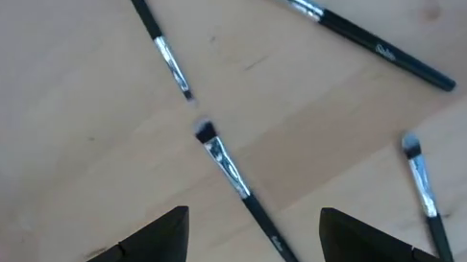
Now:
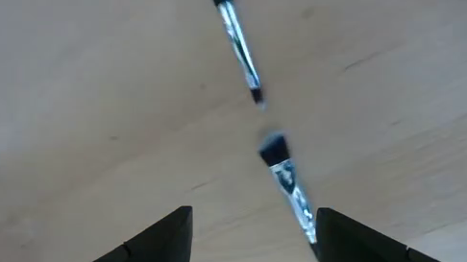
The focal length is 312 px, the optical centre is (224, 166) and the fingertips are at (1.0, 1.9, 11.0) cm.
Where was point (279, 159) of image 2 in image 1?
[210, 138]
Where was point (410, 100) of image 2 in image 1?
[289, 86]
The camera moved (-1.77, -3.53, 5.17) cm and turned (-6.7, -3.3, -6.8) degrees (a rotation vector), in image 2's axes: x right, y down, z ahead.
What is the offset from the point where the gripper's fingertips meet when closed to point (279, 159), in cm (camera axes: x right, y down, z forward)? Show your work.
Match in image 1: (210, 138)
Lens distortion: small
With the camera's turn undone = (210, 138) rotated by (6.7, 3.3, 6.8) degrees = (234, 100)
Disparity in y = 100 - 159 = -59 px
Pixels from centre = 100 - 166 = -66 px
Depth = (focal length * move down - pixels from centre * move ahead) / disparity = (312 * (-3.53) - (-66) * 5.17) / (-59) = (-1101.36 - (-341.22)) / (-59) = -760.14 / (-59) = 12.9 cm
Right of the camera = (x - centre x) * depth / focal length = (279 - 224) * 12.9 / 312 = 2.3 cm
Down from the camera = (y - centre y) * depth / focal length = (159 - 166) * 12.9 / 312 = -0.3 cm
Offset = (right, down, depth) - fingertips = (2.3, -0.3, 12.9) - (1.0, 1.9, 11.0) = (1.3, -2.2, 1.9) cm
Would the fingertips close on that exact spot? no
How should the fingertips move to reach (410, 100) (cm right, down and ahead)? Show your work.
Match in image 1: (289, 86)
Lens distortion: small
With the camera's turn undone = (289, 86) rotated by (6.7, 3.3, 6.8) degrees = (323, 54)
Disparity in x = 323 - 410 = -87 px
Pixels from centre = 323 - 224 = 99 px
Depth = (focal length * move right - pixels from centre * move ahead) / disparity = (312 * (-1.77) - 99 * 5.17) / (-87) = (-552.24 - 511.83) / (-87) = -1064.07 / (-87) = 12.2 cm
Right of the camera = (x - centre x) * depth / focal length = (410 - 224) * 12.2 / 312 = 7.3 cm
Down from the camera = (y - centre y) * depth / focal length = (100 - 166) * 12.2 / 312 = -2.6 cm
Offset = (right, down, depth) - fingertips = (7.3, -2.6, 12.2) - (1.0, 1.9, 11.0) = (6.3, -4.5, 1.2) cm
Would the fingertips close on that exact spot? no
